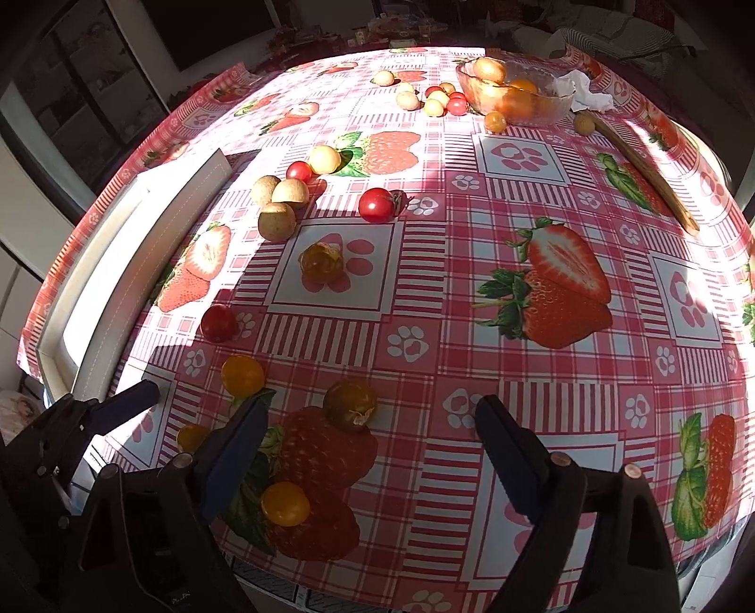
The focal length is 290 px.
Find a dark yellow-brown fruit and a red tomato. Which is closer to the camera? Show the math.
Dark yellow-brown fruit: at (349, 406), depth ≈ 10.9 cm
Red tomato: at (217, 323), depth ≈ 14.6 cm
Comparison: 10.9 < 14.6
Closer to the camera: dark yellow-brown fruit
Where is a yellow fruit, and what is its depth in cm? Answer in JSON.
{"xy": [285, 505], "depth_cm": 9.8}
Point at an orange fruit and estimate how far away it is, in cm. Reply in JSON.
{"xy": [242, 375], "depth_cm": 12.7}
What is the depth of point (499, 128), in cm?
19.5
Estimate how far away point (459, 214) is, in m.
0.164
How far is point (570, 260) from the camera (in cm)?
13.6
